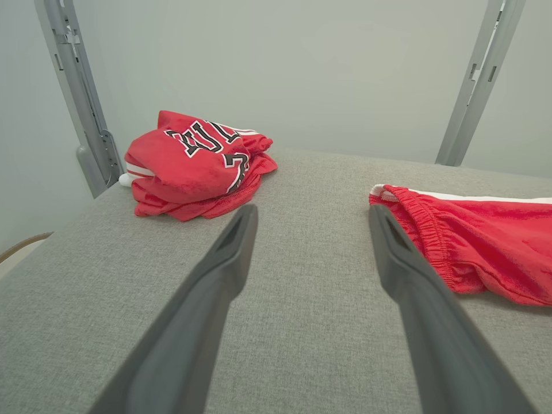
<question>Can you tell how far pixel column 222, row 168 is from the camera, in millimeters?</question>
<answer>307 millimeters</answer>
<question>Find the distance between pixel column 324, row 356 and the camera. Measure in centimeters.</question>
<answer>20.0 centimeters</answer>
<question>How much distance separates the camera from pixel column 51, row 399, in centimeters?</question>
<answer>18.8 centimeters</answer>
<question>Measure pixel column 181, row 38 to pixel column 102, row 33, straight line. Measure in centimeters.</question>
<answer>21.2 centimeters</answer>
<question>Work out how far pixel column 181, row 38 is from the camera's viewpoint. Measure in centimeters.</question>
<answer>69.7 centimeters</answer>
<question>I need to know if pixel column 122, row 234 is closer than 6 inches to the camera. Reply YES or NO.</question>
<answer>NO</answer>
